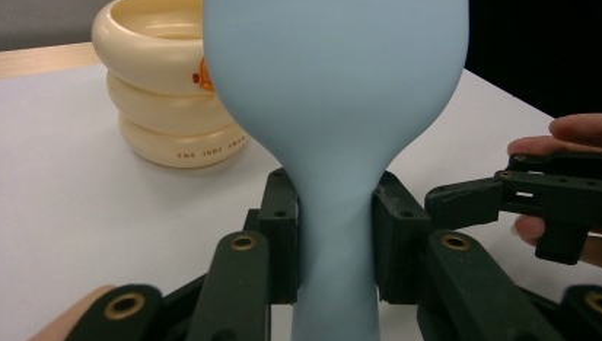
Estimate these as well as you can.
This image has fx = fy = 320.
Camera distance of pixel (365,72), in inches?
3.1 in
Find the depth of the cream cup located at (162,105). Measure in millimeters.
199 mm
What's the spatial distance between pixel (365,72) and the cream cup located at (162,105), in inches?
6.3 in
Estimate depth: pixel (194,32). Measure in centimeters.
25.1 cm
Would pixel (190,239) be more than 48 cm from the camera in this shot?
no
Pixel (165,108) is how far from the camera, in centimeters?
20.0 cm
